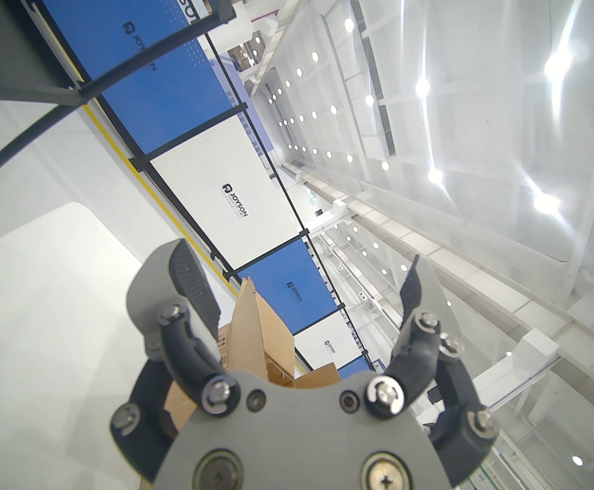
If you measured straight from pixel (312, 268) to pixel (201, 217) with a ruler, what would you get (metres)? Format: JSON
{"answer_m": 1.54}

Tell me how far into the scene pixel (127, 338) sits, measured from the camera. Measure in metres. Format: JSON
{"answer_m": 0.38}

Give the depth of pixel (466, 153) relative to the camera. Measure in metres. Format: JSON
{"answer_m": 5.90}

